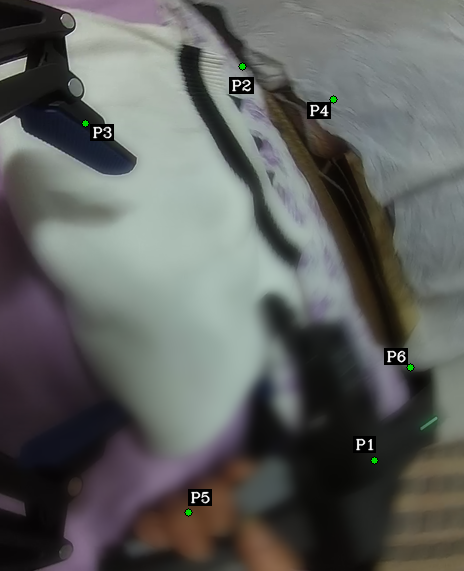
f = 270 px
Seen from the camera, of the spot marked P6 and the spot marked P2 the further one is the spot marked P6.
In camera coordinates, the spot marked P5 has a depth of 10.1cm.
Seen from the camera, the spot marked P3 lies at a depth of 6.9cm.
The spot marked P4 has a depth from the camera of 39.0cm.
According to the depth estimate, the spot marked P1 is 8.8cm from the camera.
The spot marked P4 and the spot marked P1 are 52.6cm apart.
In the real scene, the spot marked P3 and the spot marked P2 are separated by 50.7cm, point to point.
